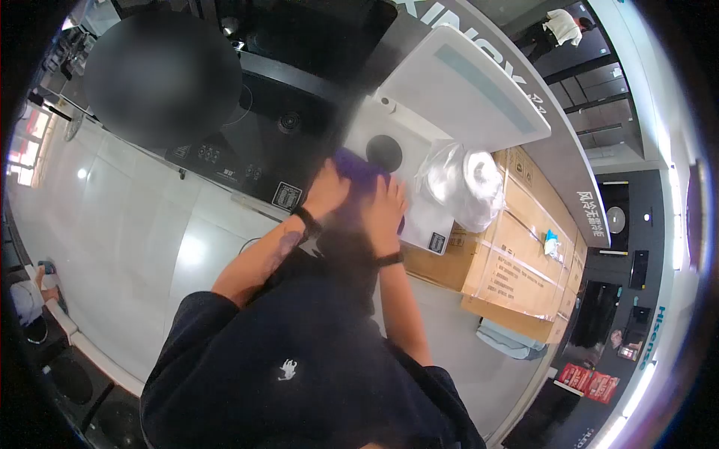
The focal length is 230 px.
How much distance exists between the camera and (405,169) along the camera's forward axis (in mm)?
582

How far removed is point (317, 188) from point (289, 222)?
113 millimetres

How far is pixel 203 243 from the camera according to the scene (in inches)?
48.48

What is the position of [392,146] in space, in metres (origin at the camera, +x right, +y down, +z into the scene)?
(0.108, -0.198, 0.593)

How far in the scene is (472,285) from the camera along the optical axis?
0.634 meters

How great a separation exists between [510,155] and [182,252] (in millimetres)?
1825

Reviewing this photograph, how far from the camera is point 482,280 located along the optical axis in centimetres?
64.5

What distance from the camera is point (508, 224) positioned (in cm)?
67.0

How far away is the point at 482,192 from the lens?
1.345 ft

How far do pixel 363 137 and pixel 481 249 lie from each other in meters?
0.490

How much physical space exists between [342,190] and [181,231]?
1.274 m

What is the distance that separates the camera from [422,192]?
0.588 meters

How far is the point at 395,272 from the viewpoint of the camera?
0.440m

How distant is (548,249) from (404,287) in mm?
832

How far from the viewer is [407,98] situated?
492 millimetres

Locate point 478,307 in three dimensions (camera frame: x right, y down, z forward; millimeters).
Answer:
(1102, 768, 1689)

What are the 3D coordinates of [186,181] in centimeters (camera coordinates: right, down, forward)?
(-102.1, -23.5, 113.2)
